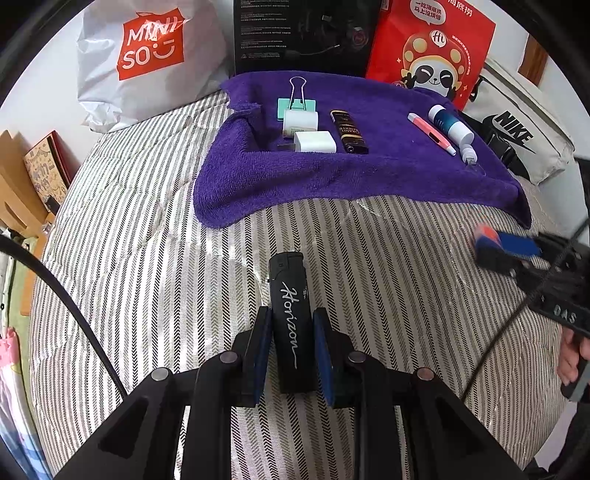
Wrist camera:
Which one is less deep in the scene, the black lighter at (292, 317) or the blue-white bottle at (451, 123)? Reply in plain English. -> Pretty sure it's the black lighter.
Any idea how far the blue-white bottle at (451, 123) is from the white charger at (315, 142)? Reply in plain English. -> It's about 243 mm.
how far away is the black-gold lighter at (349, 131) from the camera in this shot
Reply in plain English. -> 194 mm.
